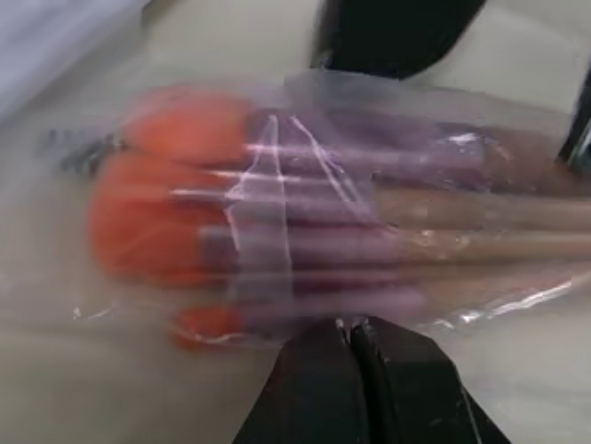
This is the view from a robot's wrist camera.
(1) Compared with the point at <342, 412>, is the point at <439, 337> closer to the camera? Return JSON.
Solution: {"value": false}
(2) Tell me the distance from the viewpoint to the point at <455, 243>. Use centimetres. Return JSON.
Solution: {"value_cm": 10.5}
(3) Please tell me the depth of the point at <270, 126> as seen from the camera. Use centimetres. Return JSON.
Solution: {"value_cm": 10.3}
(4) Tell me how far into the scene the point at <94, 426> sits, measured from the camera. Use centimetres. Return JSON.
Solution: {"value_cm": 9.1}
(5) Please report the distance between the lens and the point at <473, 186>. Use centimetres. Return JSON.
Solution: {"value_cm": 11.0}
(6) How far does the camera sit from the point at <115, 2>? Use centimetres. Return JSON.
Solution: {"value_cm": 14.1}
